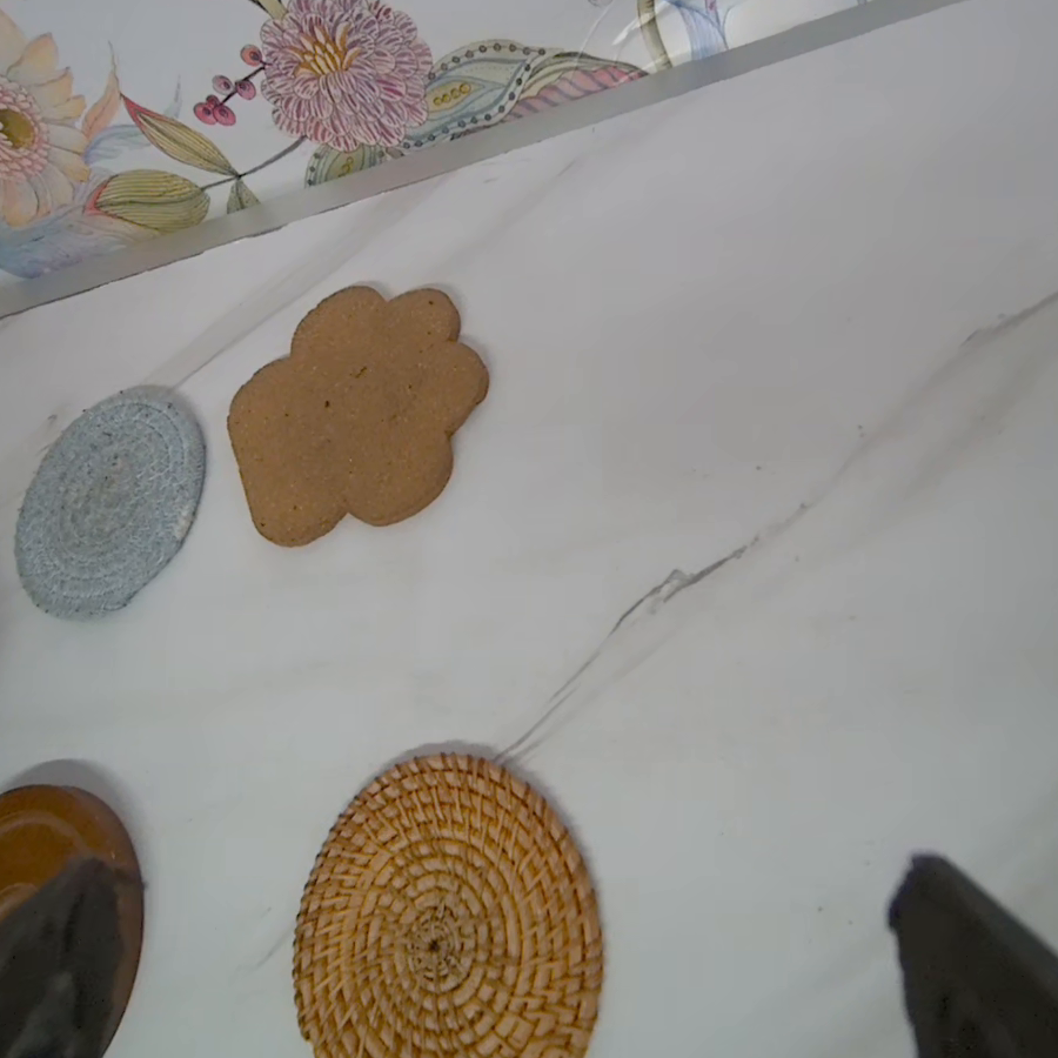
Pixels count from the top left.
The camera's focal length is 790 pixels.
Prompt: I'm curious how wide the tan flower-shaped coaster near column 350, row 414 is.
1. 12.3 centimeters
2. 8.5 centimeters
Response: 1.

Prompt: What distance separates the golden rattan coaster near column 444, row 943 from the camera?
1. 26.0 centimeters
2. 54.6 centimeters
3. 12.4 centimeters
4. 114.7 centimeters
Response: 1.

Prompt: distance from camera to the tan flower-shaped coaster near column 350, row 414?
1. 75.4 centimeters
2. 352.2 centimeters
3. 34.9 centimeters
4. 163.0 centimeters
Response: 3.

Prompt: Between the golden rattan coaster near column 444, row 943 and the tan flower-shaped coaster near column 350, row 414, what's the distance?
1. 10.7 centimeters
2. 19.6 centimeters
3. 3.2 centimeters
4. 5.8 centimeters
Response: 2.

